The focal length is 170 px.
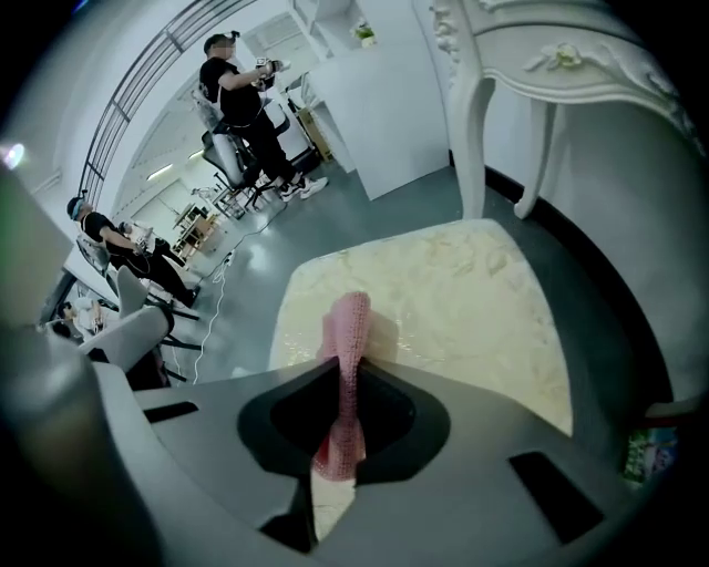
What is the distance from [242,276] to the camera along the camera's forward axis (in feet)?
3.795

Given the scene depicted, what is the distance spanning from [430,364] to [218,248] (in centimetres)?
256.5

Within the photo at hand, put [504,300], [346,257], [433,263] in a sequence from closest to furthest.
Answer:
[504,300] < [433,263] < [346,257]

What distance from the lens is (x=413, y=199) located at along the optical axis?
81.8cm

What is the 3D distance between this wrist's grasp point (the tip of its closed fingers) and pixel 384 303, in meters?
0.049

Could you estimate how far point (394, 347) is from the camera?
104mm

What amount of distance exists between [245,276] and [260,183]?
1.776m

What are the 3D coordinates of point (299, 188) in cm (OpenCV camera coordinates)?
(-47.2, -81.1, 139.9)

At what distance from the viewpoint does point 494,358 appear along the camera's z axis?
0.075m

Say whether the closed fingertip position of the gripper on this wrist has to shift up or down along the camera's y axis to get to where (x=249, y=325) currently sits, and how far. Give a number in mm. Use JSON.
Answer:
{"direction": "down", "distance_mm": 220}

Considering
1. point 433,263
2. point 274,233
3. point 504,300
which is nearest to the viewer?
point 504,300

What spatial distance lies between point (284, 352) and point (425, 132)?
1111 mm

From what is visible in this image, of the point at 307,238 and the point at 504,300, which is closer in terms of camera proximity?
the point at 504,300

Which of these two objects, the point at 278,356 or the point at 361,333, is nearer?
the point at 361,333

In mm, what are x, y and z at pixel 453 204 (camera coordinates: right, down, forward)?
(494, -351, 696)

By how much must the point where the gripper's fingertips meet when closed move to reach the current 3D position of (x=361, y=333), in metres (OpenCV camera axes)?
(0.014, -0.018, -0.006)

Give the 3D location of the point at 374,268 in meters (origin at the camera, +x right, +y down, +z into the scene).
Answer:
(0.021, -0.007, 0.145)

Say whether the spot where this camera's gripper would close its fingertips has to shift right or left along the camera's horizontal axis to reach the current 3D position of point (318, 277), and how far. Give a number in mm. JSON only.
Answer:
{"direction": "left", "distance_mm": 27}

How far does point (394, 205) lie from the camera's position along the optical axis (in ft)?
2.807

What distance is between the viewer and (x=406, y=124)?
649 mm

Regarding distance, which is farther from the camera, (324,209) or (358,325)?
(324,209)

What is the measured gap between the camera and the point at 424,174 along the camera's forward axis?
34.95 inches

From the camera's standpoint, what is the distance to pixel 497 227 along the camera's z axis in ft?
0.398

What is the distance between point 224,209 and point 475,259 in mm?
3964

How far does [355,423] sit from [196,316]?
1808 millimetres

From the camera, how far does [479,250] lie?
4.41 inches

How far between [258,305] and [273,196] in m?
1.630
